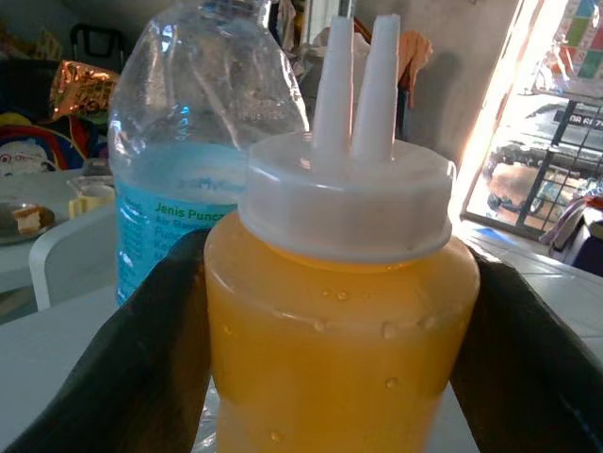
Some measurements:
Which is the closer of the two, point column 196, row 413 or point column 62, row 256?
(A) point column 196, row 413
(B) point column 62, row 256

(A) point column 196, row 413

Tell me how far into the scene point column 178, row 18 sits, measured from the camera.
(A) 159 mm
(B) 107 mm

(B) 107 mm

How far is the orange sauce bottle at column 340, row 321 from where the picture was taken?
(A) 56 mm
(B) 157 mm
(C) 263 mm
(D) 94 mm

(A) 56 mm

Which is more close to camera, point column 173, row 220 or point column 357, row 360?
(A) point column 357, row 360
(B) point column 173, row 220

(A) point column 357, row 360

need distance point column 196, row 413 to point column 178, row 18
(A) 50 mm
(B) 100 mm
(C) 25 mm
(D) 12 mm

(B) 100 mm

